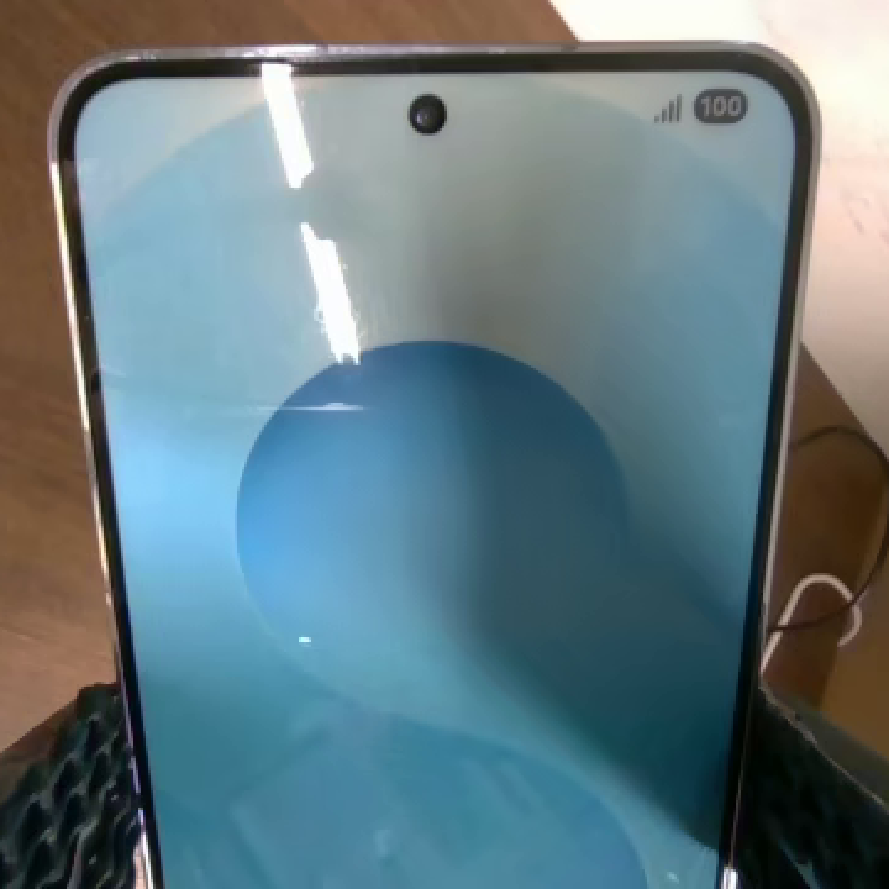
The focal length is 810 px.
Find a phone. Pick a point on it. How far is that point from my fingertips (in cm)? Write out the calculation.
Where the fingertips would meet: pixel (435, 729), depth ≈ 9.5 cm
Phone: pixel (433, 258), depth ≈ 7.8 cm
Ahead = object depth - fingertip depth = 7.8 - 9.5 = -1.7 cm
Right of the fingertips ≈ 0.0 cm
Down from the fingertips ≈ -5.2 cm
Straight-line distance = √(ahead² + right² + down²) = √((-1.7)² + 0.0² + (-5.2)²) = 5.5 cm
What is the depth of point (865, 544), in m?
0.97
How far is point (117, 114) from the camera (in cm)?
7.6
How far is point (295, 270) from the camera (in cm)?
7.9
